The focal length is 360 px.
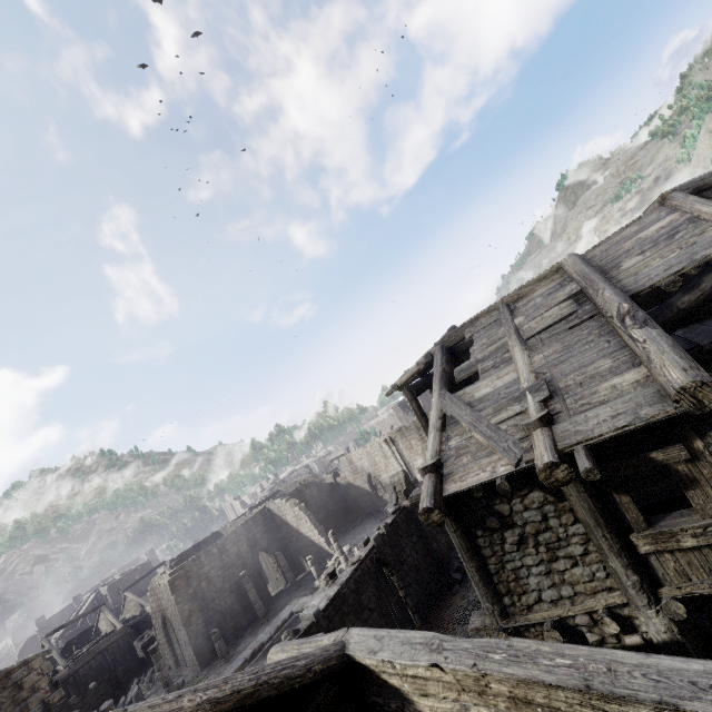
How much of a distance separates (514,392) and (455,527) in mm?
3198

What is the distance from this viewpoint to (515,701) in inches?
121

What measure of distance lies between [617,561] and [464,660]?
440cm

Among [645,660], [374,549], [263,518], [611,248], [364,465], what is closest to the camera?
[645,660]

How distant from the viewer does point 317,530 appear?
3138 cm

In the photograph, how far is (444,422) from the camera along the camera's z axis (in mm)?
9102

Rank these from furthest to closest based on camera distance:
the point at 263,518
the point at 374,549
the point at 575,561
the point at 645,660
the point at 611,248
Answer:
the point at 263,518 → the point at 374,549 → the point at 611,248 → the point at 575,561 → the point at 645,660

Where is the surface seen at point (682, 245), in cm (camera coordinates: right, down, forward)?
(679, -230, 740)

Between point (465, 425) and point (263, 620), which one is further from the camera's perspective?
point (263, 620)

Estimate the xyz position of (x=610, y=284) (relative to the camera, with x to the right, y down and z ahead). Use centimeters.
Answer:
(551, -156, 772)

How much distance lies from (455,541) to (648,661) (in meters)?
5.29

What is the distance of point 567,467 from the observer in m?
5.74

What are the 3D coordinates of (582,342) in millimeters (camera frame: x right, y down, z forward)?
(4747, -292, 7465)

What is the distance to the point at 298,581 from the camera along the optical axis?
104 ft

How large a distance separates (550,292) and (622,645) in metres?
7.69

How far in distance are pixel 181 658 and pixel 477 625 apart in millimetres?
31325

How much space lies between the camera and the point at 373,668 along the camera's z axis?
14.0 feet

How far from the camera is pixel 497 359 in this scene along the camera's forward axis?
930 centimetres

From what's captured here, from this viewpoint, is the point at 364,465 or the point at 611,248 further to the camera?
the point at 364,465

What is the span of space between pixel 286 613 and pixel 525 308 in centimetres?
2707

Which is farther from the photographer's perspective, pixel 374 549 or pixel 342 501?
pixel 342 501

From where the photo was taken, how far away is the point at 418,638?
4.00 metres

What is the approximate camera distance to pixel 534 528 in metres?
6.89
